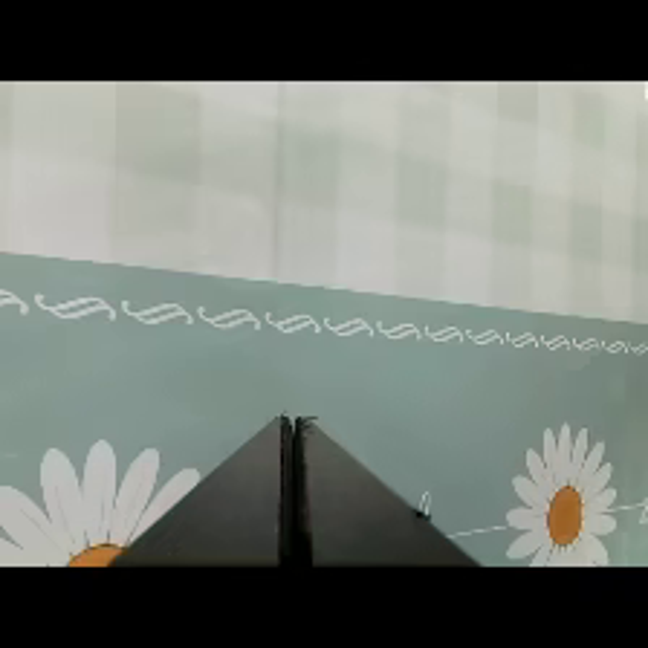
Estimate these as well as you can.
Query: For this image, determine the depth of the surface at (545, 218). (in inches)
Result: 17.3 inches
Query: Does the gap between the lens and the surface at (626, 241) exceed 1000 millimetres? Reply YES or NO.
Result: NO
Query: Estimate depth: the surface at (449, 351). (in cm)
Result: 39.0 centimetres
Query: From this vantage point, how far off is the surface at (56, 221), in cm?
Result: 26.5 centimetres
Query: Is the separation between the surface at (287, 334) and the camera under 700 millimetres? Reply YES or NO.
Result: YES
